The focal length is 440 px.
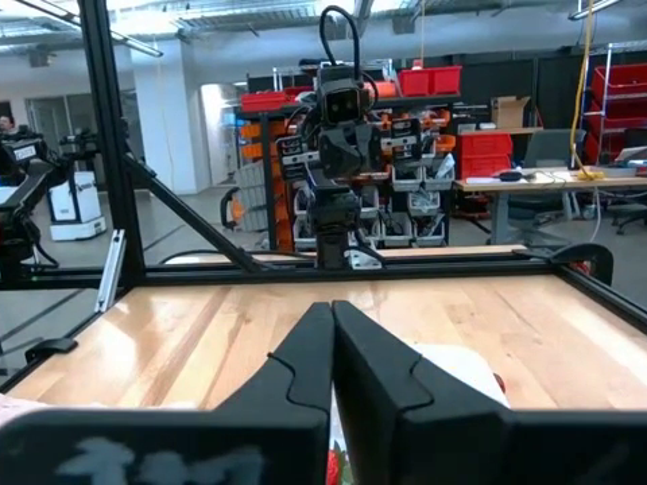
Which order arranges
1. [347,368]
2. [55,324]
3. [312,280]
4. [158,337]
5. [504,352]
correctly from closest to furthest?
[347,368]
[504,352]
[158,337]
[312,280]
[55,324]

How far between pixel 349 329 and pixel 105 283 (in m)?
0.71

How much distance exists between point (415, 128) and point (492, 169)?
2068mm

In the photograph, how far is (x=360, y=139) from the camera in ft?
1.75

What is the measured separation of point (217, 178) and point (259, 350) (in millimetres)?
4831

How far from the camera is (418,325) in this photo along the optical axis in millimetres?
583

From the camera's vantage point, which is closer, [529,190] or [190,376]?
[190,376]

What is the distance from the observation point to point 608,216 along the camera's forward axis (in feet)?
12.83

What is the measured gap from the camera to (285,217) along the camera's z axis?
2794 mm

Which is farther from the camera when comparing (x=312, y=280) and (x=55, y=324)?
(x=55, y=324)

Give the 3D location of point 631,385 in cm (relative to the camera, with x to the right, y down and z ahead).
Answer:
(29.3, 13.8, 44.1)

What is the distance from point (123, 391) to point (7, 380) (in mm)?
160

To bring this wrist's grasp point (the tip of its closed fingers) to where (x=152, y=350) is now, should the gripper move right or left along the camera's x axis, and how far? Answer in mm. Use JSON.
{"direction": "left", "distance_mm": 219}

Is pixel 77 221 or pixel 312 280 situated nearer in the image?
pixel 312 280

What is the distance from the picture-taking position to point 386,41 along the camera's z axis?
15.659 feet

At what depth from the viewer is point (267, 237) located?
295.3 cm

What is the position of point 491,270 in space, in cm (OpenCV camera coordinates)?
(27.7, 4.6, 75.3)

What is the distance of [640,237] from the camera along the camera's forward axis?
12.458ft

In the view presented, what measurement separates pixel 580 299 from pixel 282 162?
0.47m

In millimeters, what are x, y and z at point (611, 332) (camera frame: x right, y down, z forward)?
(342, 107, 548)

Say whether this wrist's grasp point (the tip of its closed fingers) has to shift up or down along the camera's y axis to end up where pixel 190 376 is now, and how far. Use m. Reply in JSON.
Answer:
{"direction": "down", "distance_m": 0.131}

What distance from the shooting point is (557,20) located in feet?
14.98

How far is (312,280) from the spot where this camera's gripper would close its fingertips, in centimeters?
64.8

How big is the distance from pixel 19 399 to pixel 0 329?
8.722 ft

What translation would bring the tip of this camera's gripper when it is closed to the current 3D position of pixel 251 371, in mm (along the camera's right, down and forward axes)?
(-83, 126, 376)

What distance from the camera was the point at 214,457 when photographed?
34 mm

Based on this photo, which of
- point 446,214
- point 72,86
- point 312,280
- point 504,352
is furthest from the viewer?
point 72,86
